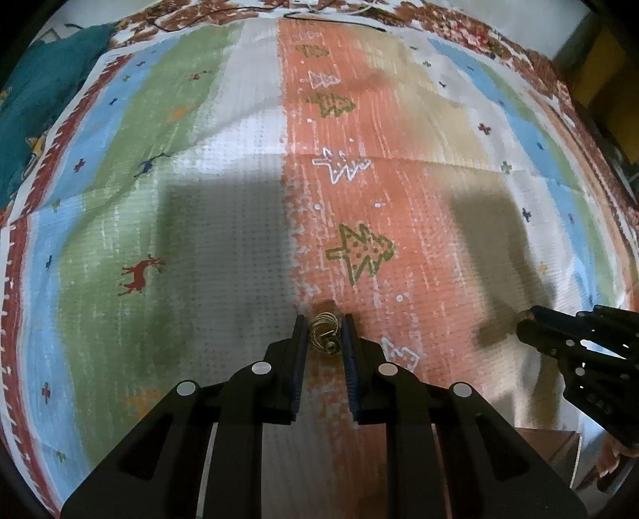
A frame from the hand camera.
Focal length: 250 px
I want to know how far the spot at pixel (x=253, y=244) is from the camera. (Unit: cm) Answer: 14.0
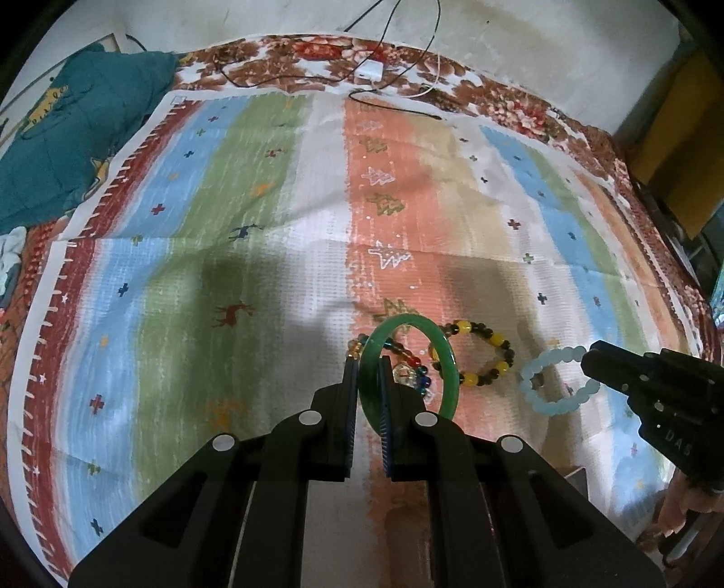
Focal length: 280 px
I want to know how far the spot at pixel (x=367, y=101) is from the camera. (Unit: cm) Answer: 44.7
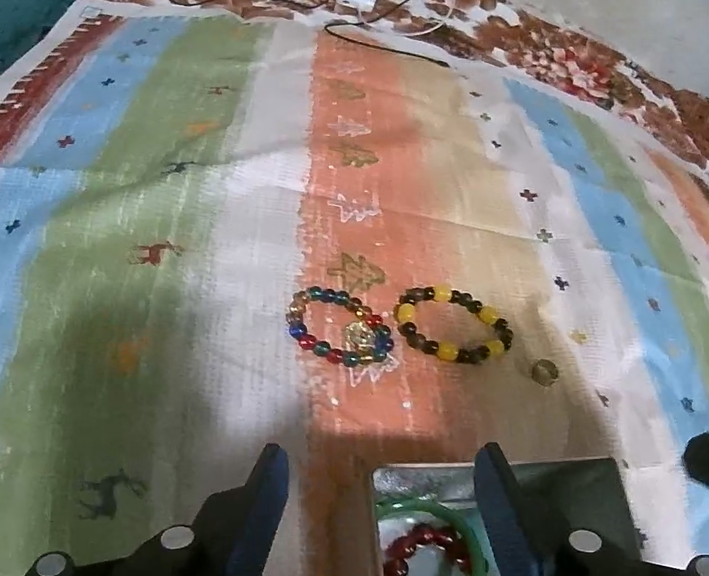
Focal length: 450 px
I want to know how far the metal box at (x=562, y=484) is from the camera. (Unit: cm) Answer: 21.5
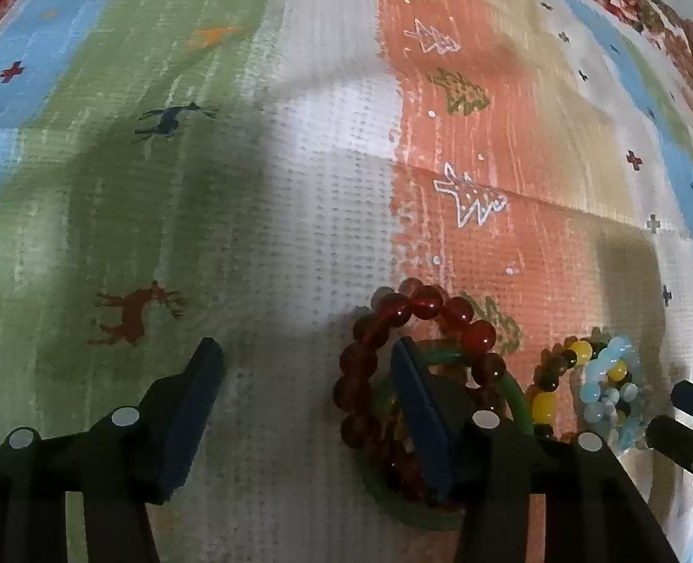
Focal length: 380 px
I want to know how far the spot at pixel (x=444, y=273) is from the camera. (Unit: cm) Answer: 15.8
